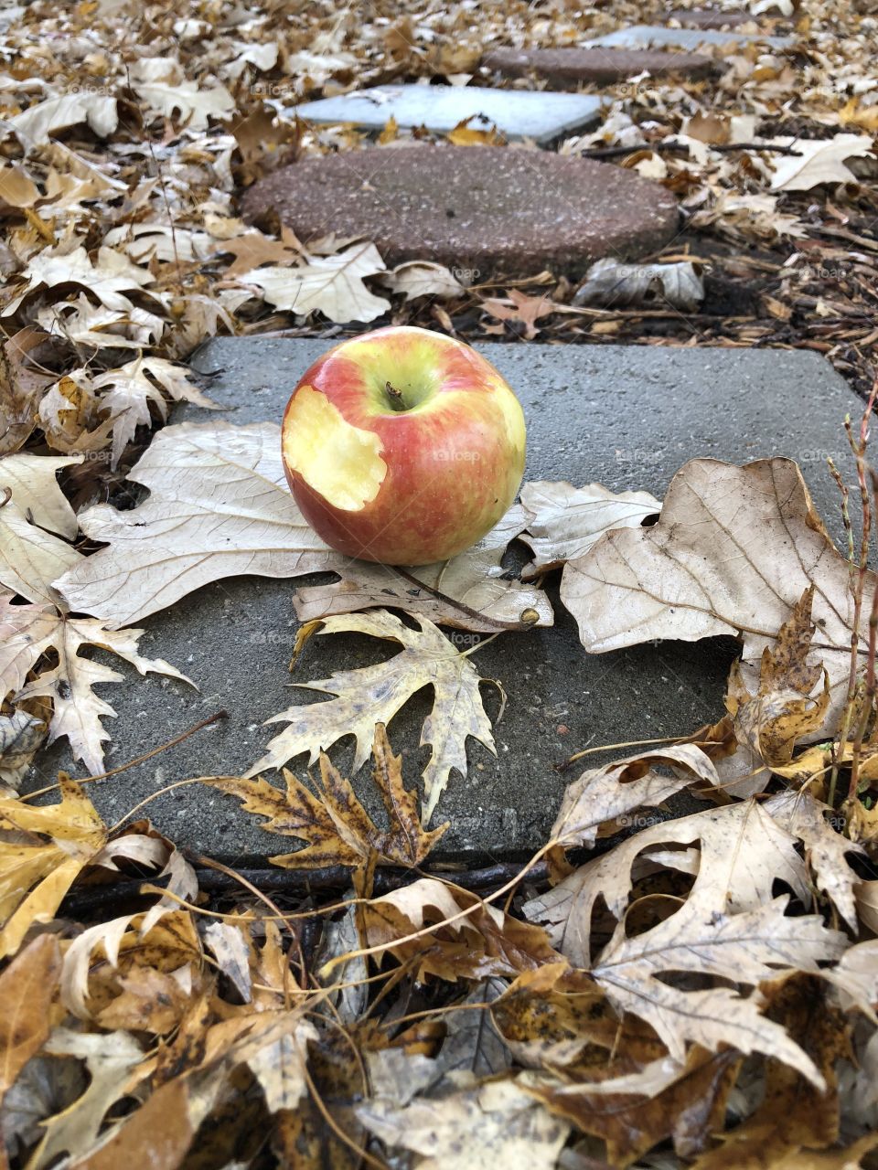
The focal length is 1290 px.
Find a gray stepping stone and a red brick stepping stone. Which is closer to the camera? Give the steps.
Gray stepping stone: at (540, 664), depth ≈ 42.8 cm
Red brick stepping stone: at (472, 208), depth ≈ 76.0 cm
Compare the depths: 42.8 < 76.0
Answer: gray stepping stone
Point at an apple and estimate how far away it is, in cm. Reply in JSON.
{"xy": [404, 447], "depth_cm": 40.7}
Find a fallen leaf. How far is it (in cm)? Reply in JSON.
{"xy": [195, 523], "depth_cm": 46.4}
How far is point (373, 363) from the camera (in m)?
0.436
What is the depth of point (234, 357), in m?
0.604
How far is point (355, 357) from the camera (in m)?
0.434
